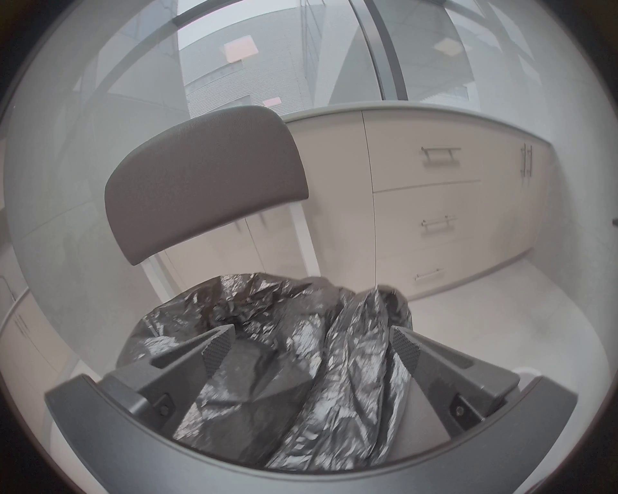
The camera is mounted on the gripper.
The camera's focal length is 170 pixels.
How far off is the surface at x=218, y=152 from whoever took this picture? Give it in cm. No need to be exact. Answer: 23 cm.
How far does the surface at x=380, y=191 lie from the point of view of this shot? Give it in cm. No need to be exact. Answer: 44 cm.
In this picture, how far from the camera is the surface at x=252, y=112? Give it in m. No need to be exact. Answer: 0.23 m.
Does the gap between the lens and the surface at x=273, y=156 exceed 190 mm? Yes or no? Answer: Yes.
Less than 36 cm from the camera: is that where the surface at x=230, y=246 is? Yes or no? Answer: No.
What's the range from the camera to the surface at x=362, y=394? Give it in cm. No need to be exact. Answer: 11 cm.
